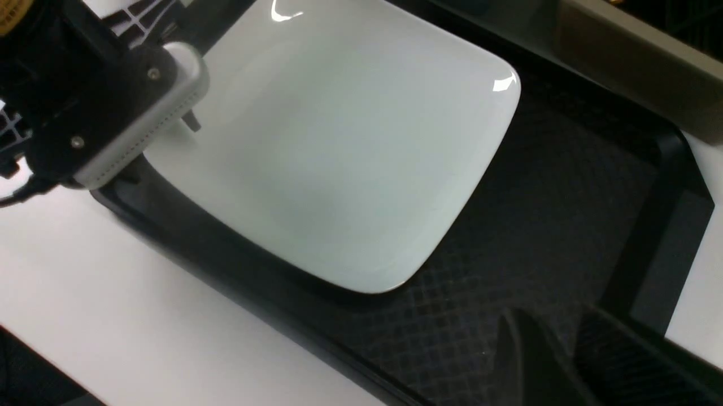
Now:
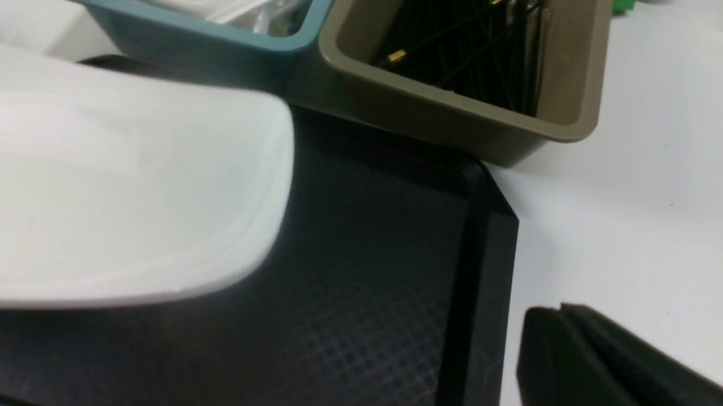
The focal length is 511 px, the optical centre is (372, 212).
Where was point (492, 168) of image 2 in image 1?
[695, 144]
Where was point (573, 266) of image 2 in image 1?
out of view
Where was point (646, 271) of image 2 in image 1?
out of view
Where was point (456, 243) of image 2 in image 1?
[632, 213]
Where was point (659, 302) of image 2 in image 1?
out of view
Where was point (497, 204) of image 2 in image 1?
[693, 183]
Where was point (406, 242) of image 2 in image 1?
[577, 199]
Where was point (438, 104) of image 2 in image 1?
[664, 56]
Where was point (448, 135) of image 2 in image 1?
[656, 95]
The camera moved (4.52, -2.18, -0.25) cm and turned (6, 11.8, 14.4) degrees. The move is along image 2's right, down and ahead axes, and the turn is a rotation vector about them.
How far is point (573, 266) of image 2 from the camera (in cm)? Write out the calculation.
Same point in image 1: out of view, so can't triangulate
Depth ≈ 45.2 cm
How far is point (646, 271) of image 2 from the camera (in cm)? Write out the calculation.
Same point in image 1: out of view, so can't triangulate
Depth ≈ 45.8 cm
